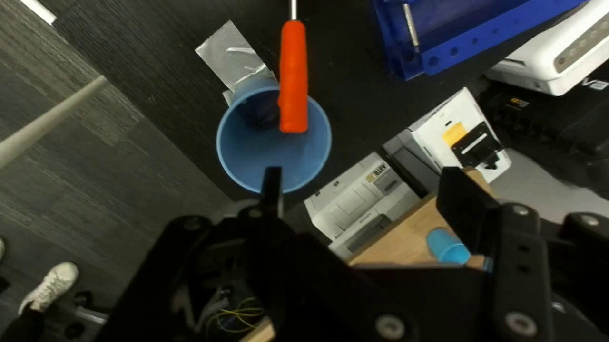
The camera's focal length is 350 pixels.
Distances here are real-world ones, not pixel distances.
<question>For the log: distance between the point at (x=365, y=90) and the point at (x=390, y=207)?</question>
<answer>88.8 centimeters</answer>
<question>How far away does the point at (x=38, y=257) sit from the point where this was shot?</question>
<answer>139.5 centimeters</answer>
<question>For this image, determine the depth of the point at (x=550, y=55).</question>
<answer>89.7 centimeters</answer>
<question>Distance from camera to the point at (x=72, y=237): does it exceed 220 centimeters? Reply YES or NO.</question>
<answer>NO</answer>
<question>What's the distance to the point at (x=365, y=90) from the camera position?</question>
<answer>41.1 centimeters</answer>
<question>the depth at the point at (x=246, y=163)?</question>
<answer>31.5 centimeters</answer>
